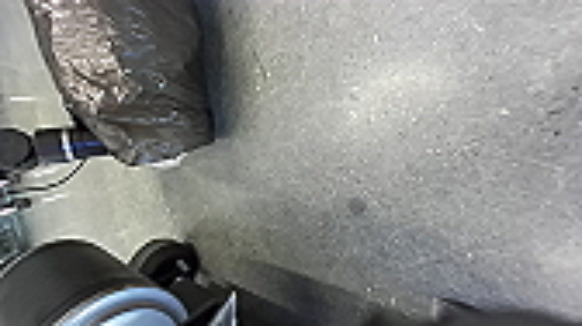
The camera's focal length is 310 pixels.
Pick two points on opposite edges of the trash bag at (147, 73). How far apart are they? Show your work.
Real span ≈ 18.8 cm
Endpoints: (58, 86), (198, 67)
Span in pixels = √((198 − 58)² + (86 − 67)²) = 141 px
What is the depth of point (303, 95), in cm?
39.2
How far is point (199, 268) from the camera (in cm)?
68.0
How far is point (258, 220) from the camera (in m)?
0.507
